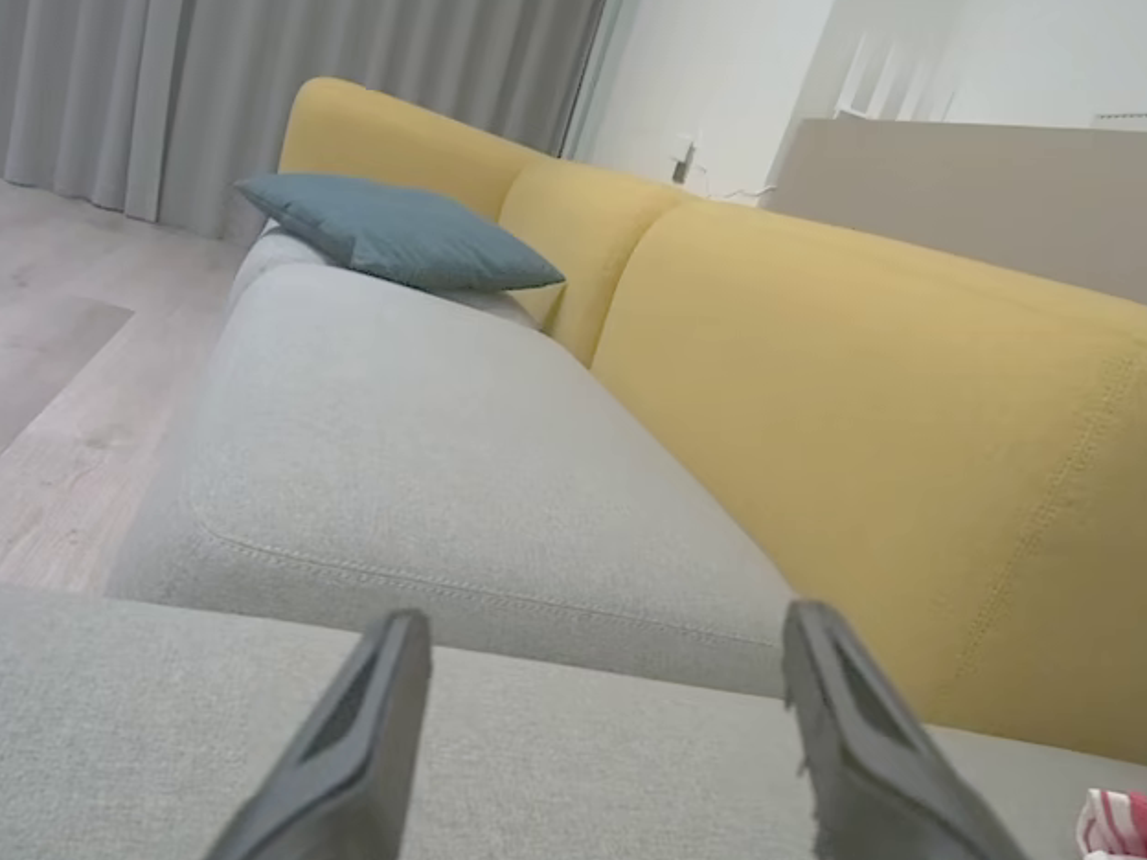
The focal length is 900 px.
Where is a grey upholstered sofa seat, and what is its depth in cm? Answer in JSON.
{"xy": [408, 463], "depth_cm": 72.6}
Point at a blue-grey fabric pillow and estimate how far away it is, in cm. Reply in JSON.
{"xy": [392, 234], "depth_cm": 160.0}
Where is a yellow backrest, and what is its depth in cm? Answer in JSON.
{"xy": [1013, 463], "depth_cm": 70.6}
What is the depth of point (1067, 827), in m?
0.491
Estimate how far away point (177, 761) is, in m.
0.315
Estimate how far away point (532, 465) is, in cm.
81.8
